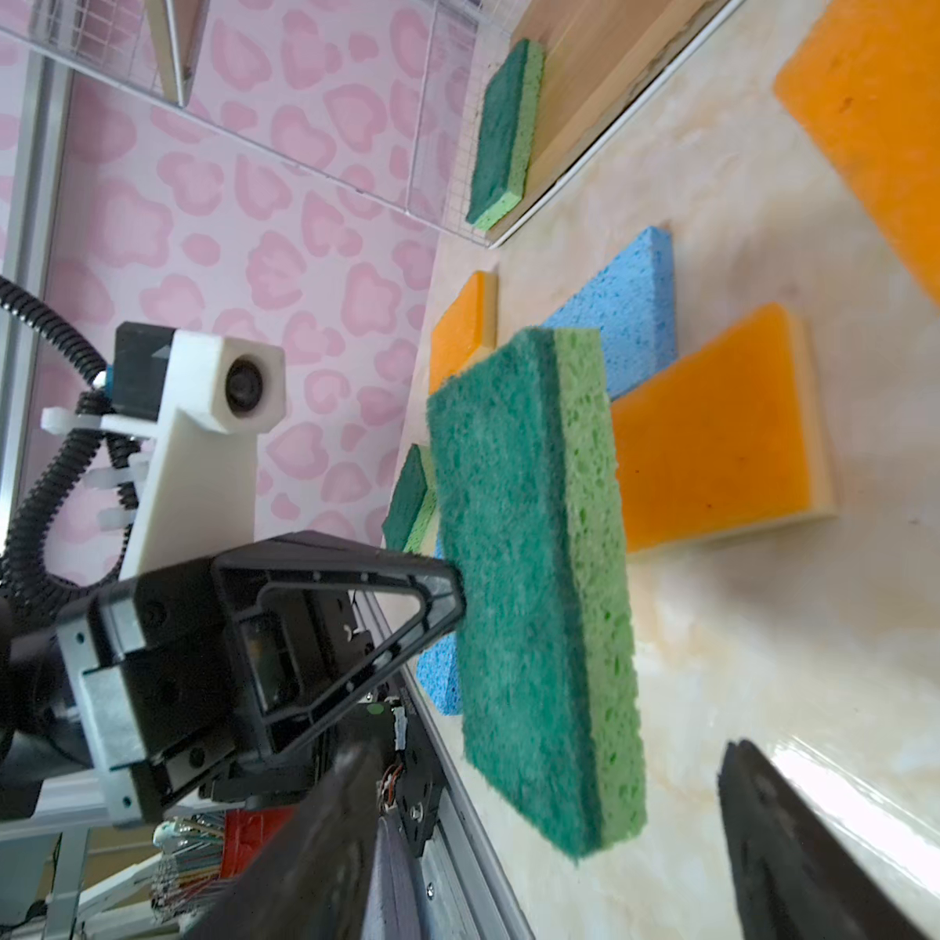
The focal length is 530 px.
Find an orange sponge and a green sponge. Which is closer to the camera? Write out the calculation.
Orange sponge: at (720, 442), depth ≈ 19.4 cm
Green sponge: at (522, 425), depth ≈ 13.2 cm
Compare the depths: 13.2 < 19.4
Closer to the camera: green sponge
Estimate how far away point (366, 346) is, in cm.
72.4
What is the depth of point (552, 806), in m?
0.13
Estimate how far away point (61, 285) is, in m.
0.57
